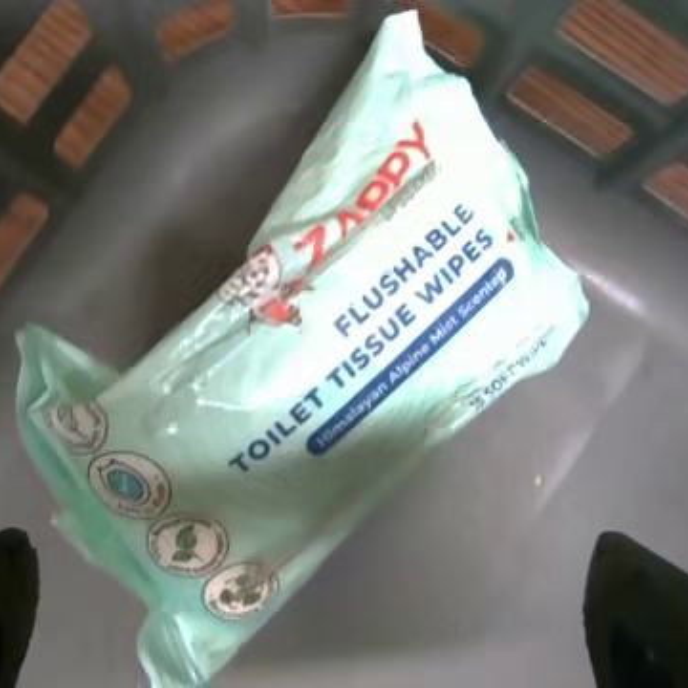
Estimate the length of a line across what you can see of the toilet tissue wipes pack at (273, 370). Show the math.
Physical span ≈ 10.9 cm
Opposite edges: (73, 541), (516, 163)
Span in the image = sqrt((516 - 73)^2 + (541 - 163)^2) = 582 px
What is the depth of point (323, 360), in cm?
10.6
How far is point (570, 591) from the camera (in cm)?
14.5
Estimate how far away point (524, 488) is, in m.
0.15
